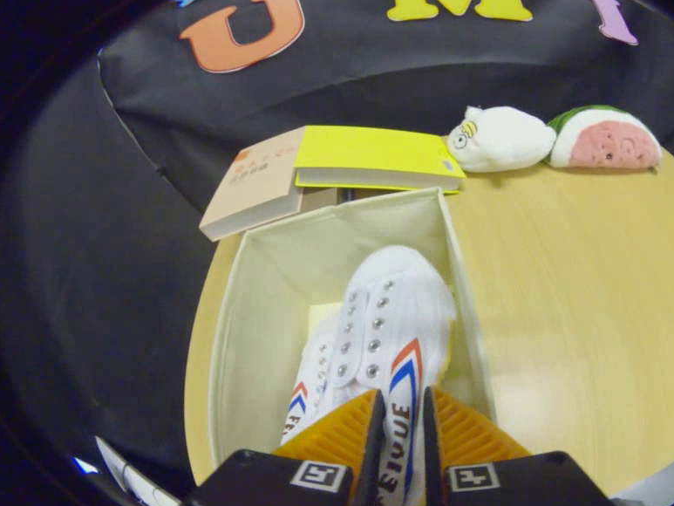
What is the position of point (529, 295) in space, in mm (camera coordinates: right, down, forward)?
(226, 55, 273)

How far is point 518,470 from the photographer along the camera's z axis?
0.143 feet

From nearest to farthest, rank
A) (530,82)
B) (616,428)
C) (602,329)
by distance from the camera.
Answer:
(616,428) < (602,329) < (530,82)

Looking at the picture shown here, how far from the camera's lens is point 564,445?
13.8 cm

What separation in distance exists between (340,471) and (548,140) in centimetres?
54.0

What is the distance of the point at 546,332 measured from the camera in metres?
0.233

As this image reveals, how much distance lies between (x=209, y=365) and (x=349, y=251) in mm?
342

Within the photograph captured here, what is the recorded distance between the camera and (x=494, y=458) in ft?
0.195

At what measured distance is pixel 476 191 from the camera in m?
0.423

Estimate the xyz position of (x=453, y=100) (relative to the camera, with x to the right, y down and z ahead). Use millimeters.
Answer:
(236, -418, 521)

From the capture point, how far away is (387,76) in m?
0.496

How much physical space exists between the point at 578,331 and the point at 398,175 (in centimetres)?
34.1

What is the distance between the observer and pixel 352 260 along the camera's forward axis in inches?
11.28

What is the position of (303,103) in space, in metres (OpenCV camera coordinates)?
(-0.104, -0.397, 0.566)

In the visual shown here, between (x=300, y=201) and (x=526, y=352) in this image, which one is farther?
(x=300, y=201)

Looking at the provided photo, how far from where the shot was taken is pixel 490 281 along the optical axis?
0.308m

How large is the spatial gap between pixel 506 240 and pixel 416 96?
1.454ft

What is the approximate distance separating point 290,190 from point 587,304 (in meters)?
0.410

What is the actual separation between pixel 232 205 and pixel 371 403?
1.178 feet

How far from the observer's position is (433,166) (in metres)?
0.408

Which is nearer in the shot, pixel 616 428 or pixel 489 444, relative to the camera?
pixel 489 444

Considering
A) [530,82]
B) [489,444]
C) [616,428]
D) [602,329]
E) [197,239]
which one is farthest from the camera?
[197,239]

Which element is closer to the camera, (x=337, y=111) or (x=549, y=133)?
(x=549, y=133)
